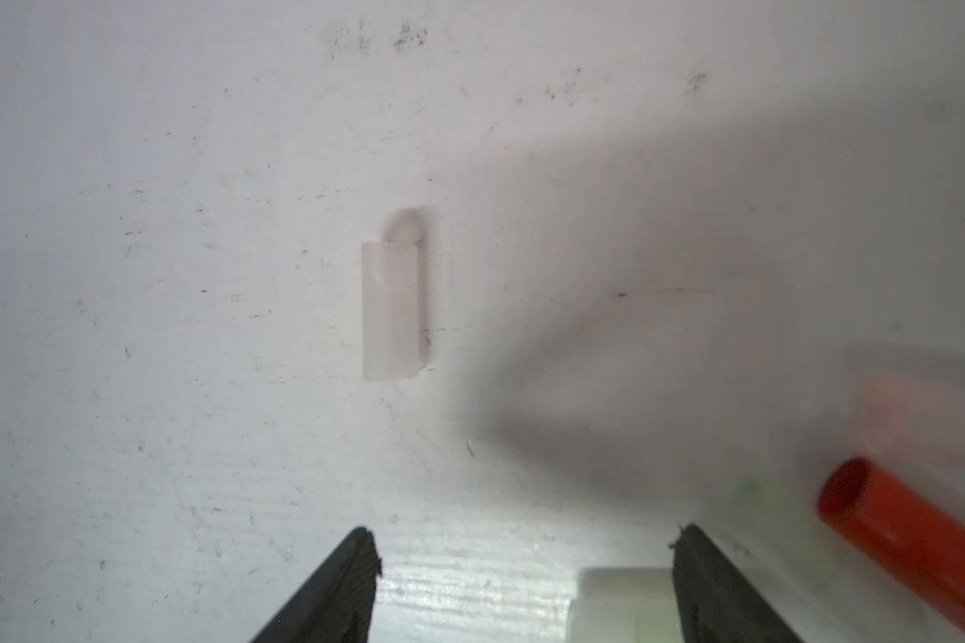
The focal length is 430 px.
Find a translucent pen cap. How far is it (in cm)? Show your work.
Pixel: (394, 309)
Opposite edges: (390, 242), (392, 380)
Size in pixels = sqrt((392 - 390)^2 + (380 - 242)^2) = 138 px
Actual size: about 3.8 cm
Distance = focal length * actual size / size in pixels = 430 * 3.8 / 138 = 11.8 cm
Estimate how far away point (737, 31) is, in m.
0.103
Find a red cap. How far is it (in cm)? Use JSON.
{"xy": [945, 561], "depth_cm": 7.9}
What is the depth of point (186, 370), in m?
0.155
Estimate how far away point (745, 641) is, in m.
0.066
